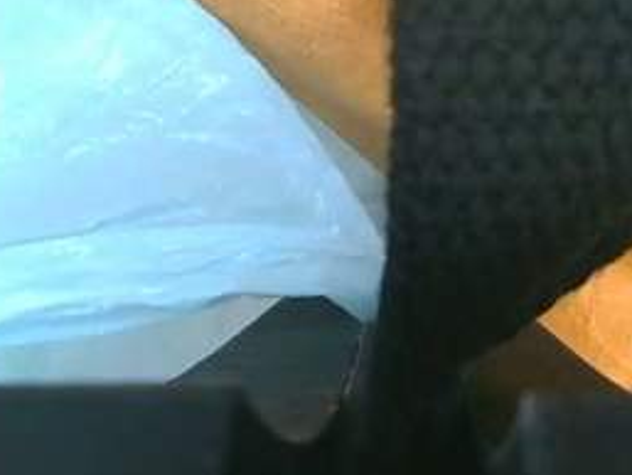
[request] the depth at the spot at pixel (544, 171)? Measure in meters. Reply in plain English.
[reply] The distance from the camera to the spot at pixel (544, 171) is 0.061 m.
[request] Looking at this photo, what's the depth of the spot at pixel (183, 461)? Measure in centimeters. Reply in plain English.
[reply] The estimated depth of the spot at pixel (183, 461) from the camera is 4.1 cm.
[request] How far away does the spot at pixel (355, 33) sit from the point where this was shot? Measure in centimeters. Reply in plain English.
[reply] In this image, the depth of the spot at pixel (355, 33) is roughly 14.8 cm.
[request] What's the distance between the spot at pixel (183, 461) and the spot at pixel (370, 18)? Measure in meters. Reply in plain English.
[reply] Straight-line distance, the spot at pixel (183, 461) to the spot at pixel (370, 18): 0.116 m.
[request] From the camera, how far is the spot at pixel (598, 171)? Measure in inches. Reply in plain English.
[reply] The z-distance from the camera to the spot at pixel (598, 171) is 2.4 in.
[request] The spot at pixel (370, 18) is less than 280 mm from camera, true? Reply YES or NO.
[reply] YES
